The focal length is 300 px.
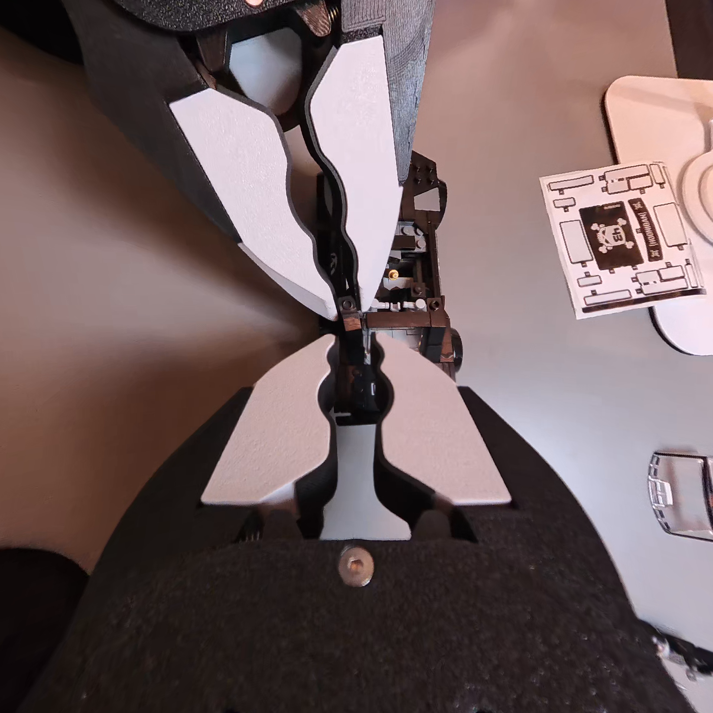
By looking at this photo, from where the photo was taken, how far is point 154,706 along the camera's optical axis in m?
0.037

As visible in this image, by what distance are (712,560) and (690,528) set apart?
0.086 feet

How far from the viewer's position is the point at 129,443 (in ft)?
0.523

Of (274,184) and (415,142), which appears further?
(415,142)

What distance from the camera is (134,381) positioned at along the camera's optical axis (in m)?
0.165

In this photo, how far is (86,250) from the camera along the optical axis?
0.570ft

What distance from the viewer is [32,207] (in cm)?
17.4

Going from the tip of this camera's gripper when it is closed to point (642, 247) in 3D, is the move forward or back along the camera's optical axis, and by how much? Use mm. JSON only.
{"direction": "forward", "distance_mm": 66}

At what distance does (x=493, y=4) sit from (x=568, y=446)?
0.345 meters

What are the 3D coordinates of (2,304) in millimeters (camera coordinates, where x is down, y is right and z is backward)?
(-28, -194, -163)

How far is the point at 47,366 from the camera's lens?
0.161m

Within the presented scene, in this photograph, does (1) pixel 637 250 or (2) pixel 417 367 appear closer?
(2) pixel 417 367

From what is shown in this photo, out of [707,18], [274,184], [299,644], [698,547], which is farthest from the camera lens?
[707,18]

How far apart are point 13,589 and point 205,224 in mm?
199

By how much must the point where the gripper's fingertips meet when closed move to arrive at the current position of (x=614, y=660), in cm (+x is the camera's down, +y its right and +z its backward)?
(4.9, 3.5, 10.4)

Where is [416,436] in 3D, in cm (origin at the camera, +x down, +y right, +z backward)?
(2.1, 1.6, -7.8)

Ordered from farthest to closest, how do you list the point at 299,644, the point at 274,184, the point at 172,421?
1. the point at 172,421
2. the point at 274,184
3. the point at 299,644

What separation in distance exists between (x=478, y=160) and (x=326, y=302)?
0.176 m

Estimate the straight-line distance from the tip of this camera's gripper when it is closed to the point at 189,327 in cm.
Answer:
10.1

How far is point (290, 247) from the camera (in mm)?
114

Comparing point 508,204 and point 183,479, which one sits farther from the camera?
point 508,204

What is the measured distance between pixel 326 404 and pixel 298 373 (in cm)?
1.4

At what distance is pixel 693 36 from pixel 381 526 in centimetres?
47.7

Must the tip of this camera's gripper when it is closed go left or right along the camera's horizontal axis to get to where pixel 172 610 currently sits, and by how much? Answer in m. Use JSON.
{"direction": "left", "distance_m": 0.027}

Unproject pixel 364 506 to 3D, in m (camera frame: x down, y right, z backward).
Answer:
(0.084, 0.004, -0.168)

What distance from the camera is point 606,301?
0.204 m

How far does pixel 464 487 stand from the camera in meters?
0.066
